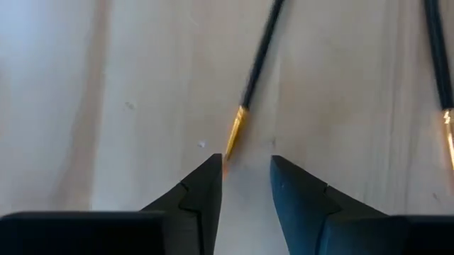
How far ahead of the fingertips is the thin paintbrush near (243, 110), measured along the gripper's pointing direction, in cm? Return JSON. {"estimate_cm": 0.9}
